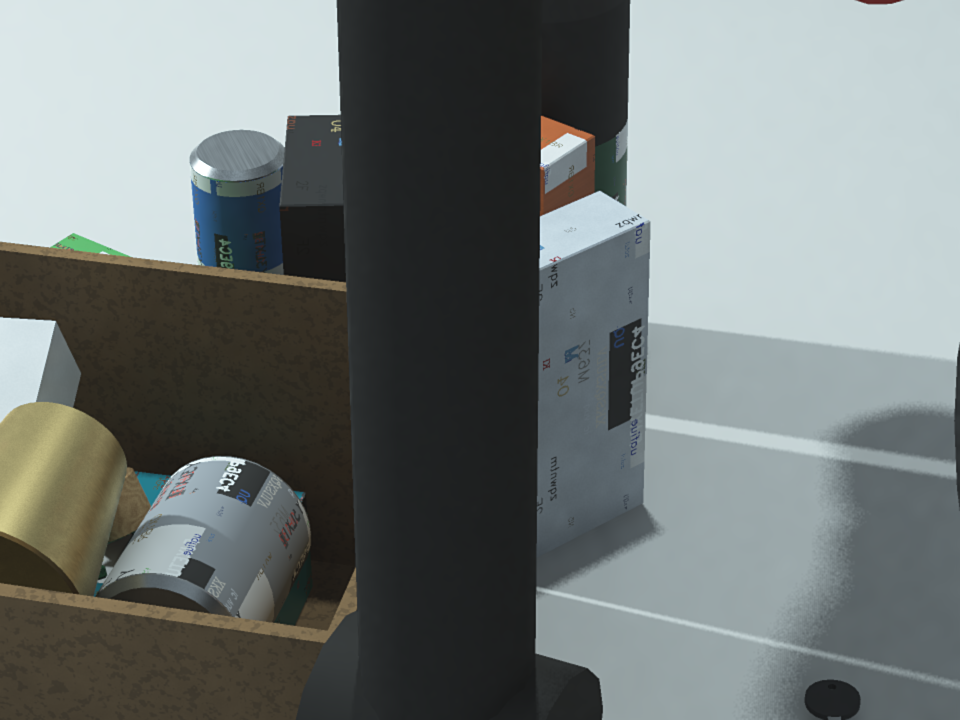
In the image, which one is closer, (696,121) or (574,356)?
(574,356)

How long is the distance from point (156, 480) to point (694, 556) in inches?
10.94

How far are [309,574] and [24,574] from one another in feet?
0.69

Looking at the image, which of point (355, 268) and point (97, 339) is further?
point (97, 339)

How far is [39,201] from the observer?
1721mm

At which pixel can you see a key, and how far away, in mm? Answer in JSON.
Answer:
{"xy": [832, 700], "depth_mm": 1318}

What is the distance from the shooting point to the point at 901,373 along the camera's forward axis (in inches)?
61.09

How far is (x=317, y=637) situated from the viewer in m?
1.10

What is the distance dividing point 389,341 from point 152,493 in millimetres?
480

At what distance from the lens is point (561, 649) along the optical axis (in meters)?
1.36

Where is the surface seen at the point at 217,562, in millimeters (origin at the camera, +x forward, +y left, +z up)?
(1191, 113, -87)

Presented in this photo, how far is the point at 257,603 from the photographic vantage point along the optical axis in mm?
1199

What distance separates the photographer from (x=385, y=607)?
3.183 ft

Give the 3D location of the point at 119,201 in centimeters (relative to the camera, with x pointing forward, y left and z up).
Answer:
(171.9, 22.5, 9.9)

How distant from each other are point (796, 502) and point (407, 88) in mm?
650

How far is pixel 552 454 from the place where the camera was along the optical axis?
1387mm

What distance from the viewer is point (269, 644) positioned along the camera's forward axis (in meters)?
1.11

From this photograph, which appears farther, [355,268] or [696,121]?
[696,121]
